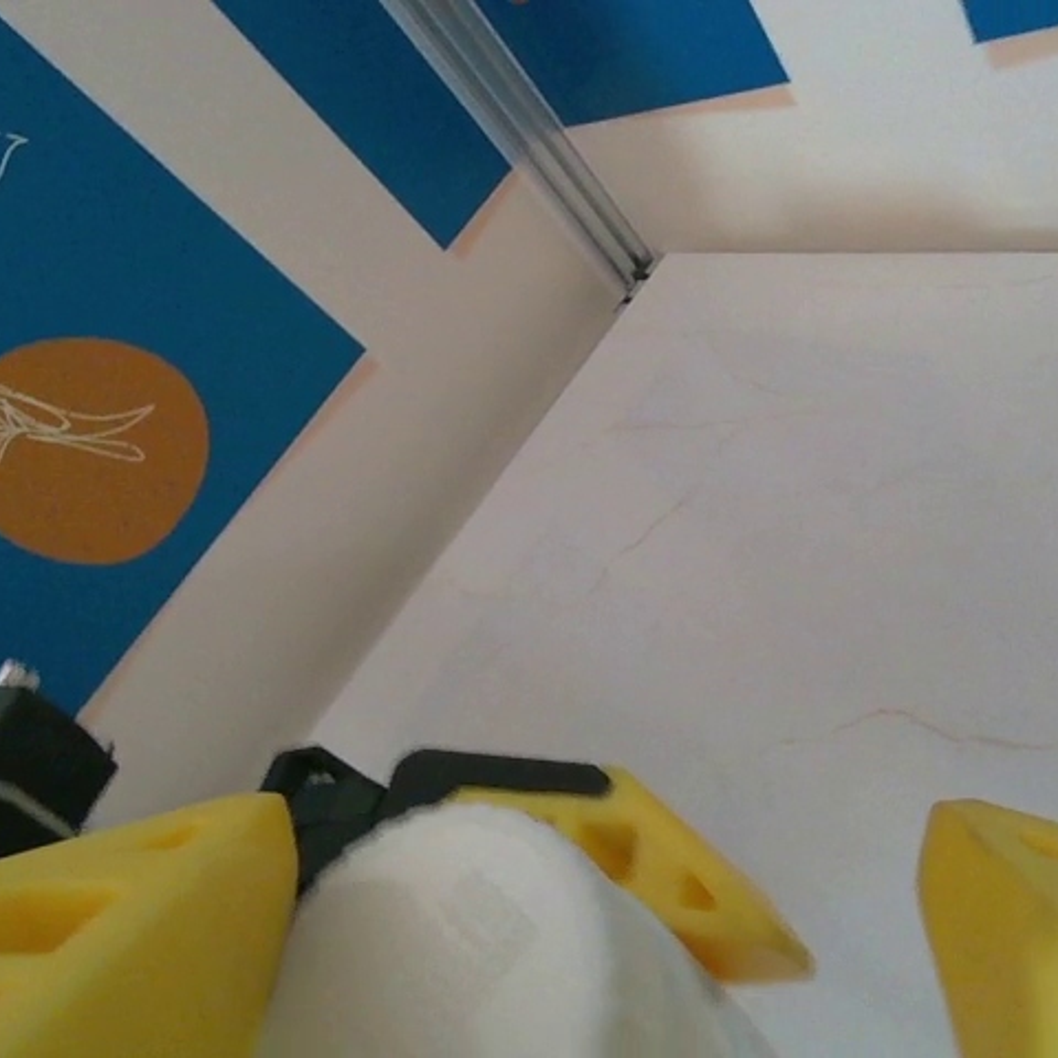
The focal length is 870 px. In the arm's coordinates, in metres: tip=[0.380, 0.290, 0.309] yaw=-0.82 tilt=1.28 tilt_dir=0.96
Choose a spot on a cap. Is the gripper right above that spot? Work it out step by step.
Cap: pixel (479, 926)
Where the gripper would land: (607, 838)
Error right in the picture: about -0.007 m
Error up in the picture: about -0.012 m
Picture right, in the arm's axes = (cos(yaw), sin(yaw)) = (cos(-0.82), sin(-0.82)) = (0.682, -0.731)
Picture up, in the arm's axes = (-sin(yaw), cos(yaw)) = (0.731, 0.682)
Move = error right * picture right + error up * picture up = -0.007 * (0.682, -0.731) + (-0.012) * (0.731, 0.682) = (-0.014, -0.003) m
New position = tip + move = (0.380, 0.290) + (-0.014, -0.003) = (0.366, 0.287) m
Distance to move = sqrt((-0.014)^2 + (-0.003)^2) = 0.014 m
Lined up (within 0.02 m)? 0.014 < 0.02, so yes
